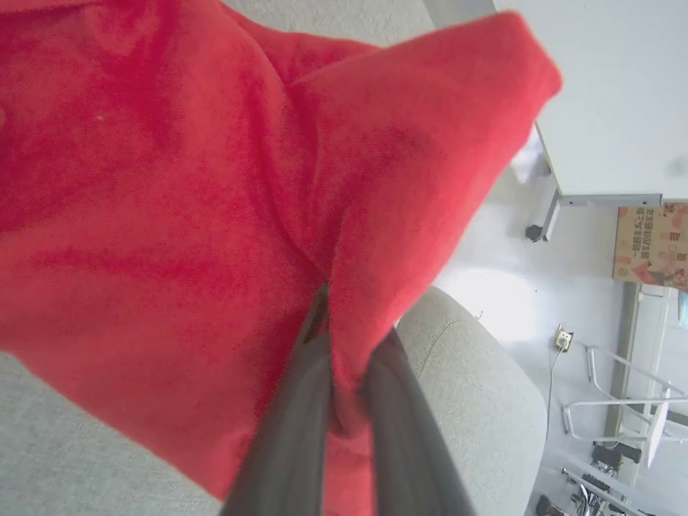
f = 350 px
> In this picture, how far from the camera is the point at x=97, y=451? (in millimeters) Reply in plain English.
The z-distance from the camera to the point at x=97, y=451 is 159 millimeters.
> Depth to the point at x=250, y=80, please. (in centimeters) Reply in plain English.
Seen from the camera, the point at x=250, y=80 lies at a depth of 11.1 centimeters.
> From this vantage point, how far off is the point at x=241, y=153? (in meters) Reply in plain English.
Looking through the camera, the point at x=241, y=153 is about 0.112 meters away.
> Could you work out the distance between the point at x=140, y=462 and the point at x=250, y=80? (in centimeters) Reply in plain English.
As the crow flies, the point at x=140, y=462 to the point at x=250, y=80 is 18.9 centimeters.
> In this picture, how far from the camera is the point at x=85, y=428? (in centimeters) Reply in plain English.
The distance from the camera to the point at x=85, y=428 is 15.4 centimeters.
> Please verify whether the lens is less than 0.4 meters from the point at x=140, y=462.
yes
